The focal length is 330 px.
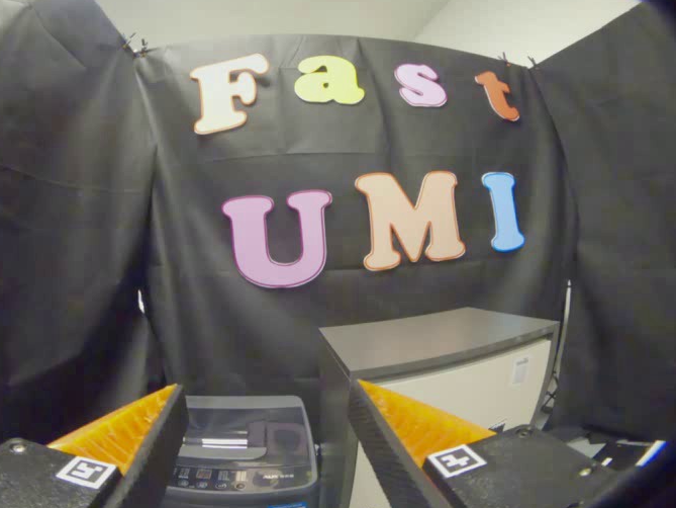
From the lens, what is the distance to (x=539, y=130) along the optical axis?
1.110m

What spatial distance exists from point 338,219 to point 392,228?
0.528 feet

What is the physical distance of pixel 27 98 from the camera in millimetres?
353

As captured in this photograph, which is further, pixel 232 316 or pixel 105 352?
pixel 232 316

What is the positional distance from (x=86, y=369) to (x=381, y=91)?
3.886 ft

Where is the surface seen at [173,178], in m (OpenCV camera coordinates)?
(-0.439, -0.238, 0.796)

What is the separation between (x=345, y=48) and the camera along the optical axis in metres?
0.914

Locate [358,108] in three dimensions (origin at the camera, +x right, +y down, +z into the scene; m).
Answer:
(0.080, -0.498, 0.916)

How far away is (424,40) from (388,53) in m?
1.443

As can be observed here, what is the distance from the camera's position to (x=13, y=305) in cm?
33.7

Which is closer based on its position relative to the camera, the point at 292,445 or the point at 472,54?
the point at 292,445

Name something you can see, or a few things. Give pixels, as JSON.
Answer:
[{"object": "cabinet", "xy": [432, 400]}]

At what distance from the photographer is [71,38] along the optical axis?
0.434 meters

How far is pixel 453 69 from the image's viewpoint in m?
1.021

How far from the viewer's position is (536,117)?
1118mm

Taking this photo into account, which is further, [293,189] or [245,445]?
[293,189]

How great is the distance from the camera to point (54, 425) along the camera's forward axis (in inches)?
14.25

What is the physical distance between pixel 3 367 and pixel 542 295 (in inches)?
57.77
